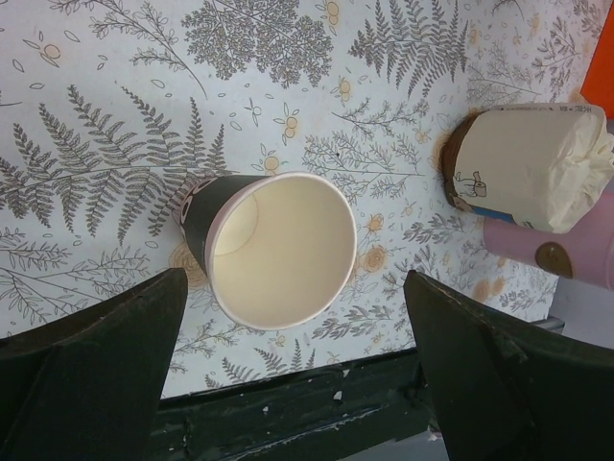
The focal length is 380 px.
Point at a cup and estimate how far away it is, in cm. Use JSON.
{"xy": [271, 239], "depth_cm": 28.5}
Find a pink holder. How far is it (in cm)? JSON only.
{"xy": [580, 254], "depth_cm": 39.3}
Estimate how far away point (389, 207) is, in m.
0.385
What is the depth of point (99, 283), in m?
0.255
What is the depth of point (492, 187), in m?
0.363
